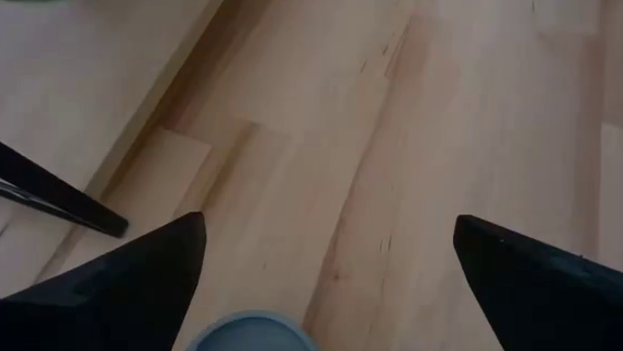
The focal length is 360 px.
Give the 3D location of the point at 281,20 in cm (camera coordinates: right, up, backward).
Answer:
(-2.3, 11.9, -27.0)

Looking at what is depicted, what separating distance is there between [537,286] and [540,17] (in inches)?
10.71

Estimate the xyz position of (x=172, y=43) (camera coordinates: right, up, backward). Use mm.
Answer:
(-80, 76, -203)

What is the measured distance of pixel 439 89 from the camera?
0.790 ft

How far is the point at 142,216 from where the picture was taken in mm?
203

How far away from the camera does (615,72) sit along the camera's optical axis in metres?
0.246

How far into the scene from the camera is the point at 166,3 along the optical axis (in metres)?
0.215

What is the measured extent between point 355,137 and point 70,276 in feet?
0.594

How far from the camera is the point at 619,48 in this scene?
255 mm

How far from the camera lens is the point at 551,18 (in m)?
0.269

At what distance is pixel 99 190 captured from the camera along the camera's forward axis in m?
0.172

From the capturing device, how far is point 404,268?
0.626 ft

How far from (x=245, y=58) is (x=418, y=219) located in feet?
0.531

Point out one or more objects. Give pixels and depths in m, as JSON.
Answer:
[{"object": "low teal tin", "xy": [246, 339], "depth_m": 0.153}]

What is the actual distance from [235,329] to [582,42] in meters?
0.302

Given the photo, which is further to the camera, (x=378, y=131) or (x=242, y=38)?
(x=242, y=38)

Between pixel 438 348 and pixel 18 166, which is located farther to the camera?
pixel 438 348

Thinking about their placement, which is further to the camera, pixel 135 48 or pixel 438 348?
pixel 135 48
